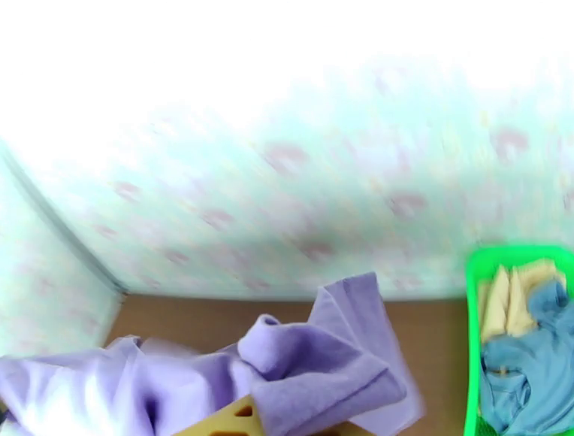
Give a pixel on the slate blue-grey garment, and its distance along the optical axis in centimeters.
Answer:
(527, 378), 30.0 centimeters

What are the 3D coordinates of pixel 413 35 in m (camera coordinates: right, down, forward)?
(0.138, -0.202, 0.279)

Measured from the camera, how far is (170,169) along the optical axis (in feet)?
1.661

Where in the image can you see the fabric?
(317, 367)

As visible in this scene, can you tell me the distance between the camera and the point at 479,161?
361 mm

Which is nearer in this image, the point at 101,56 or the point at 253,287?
the point at 101,56

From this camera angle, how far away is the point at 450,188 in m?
0.406

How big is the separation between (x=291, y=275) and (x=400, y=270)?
223mm

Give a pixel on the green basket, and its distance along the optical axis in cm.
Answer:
(473, 352), 35.4 cm

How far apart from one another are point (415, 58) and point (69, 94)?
1.735ft

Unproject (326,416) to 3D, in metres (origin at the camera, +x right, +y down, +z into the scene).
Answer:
(0.010, 0.050, 0.069)

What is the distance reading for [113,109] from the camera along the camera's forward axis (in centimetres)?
43.0

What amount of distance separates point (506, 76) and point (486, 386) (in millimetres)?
422

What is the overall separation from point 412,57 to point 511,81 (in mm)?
130

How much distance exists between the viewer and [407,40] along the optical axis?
0.285m

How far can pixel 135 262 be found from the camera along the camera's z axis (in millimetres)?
761

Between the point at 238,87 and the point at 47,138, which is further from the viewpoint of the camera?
the point at 47,138

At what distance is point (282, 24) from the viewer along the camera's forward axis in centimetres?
30.7

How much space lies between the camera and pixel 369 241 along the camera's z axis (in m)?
0.524

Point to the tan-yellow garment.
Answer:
(512, 296)

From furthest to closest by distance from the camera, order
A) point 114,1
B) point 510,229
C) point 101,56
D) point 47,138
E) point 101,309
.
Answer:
1. point 101,309
2. point 47,138
3. point 510,229
4. point 101,56
5. point 114,1
